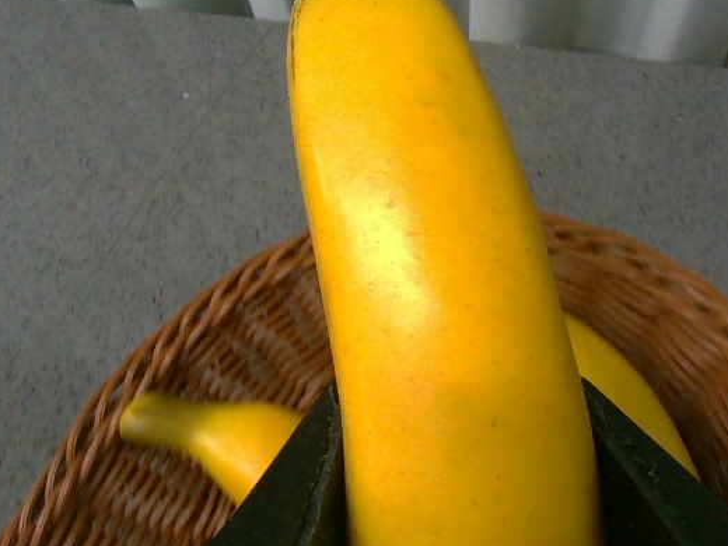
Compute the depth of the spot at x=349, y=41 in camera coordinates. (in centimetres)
8.6 cm

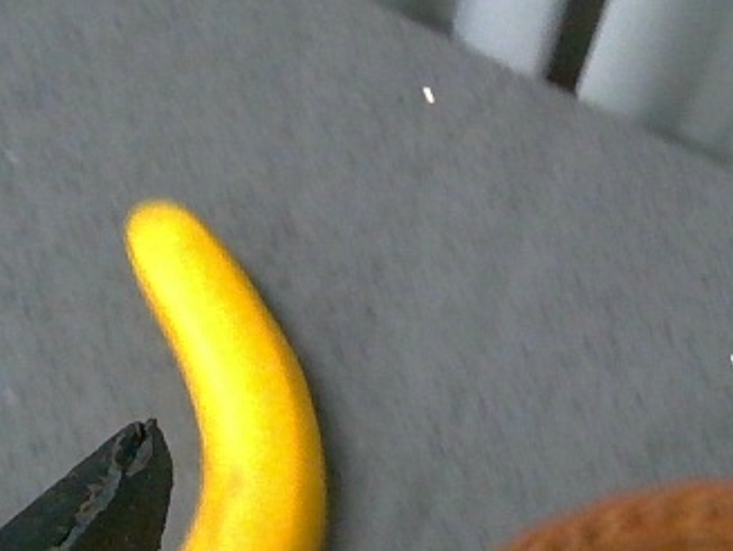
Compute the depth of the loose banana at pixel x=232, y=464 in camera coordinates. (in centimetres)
27.8 cm

